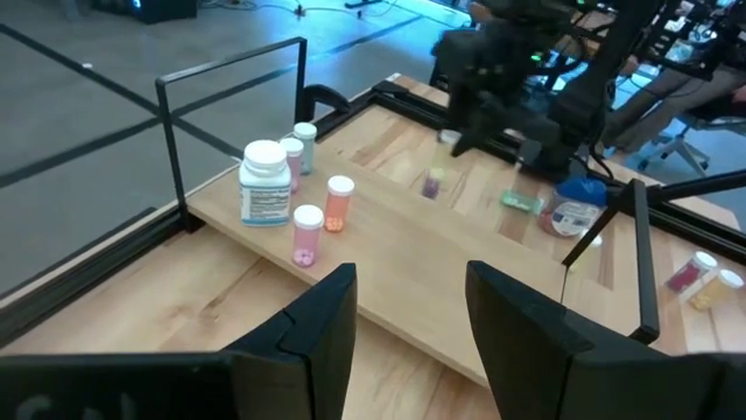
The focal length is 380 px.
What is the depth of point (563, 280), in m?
0.434
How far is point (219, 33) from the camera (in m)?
3.041
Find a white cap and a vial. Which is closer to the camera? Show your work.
White cap: at (307, 215), depth ≈ 33.7 cm
Vial: at (340, 186), depth ≈ 38.0 cm
Compare the depths: 33.7 < 38.0
Closer: white cap
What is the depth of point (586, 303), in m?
0.477
